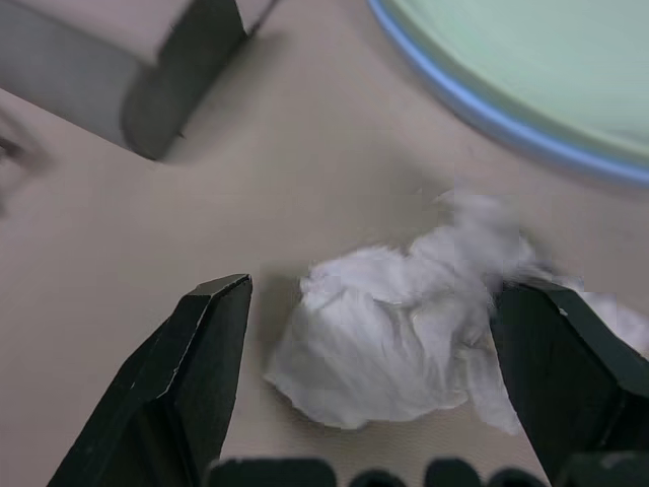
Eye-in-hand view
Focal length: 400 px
nearer the camera? the crumpled white tissue at pixel 395,336 or the spot at 400,201
Reply in plain English.
Answer: Looking at the crumpled white tissue at pixel 395,336 and the spot at 400,201, the camera sits closer to the crumpled white tissue at pixel 395,336.
nearer the camera? the spot at 387,103 or the spot at 512,111
Reply in plain English.
Answer: Looking at the spot at 387,103 and the spot at 512,111, the camera sits closer to the spot at 512,111.
Compute the depth of the spot at 530,214 in camera coordinates. [cm] Reply in plain English.
Answer: The distance from the camera to the spot at 530,214 comes out to 11.7 cm.
What is the distance between the camera and the spot at 89,147 in cm? Reply in plain English.
Answer: The estimated depth of the spot at 89,147 from the camera is 12.2 cm.
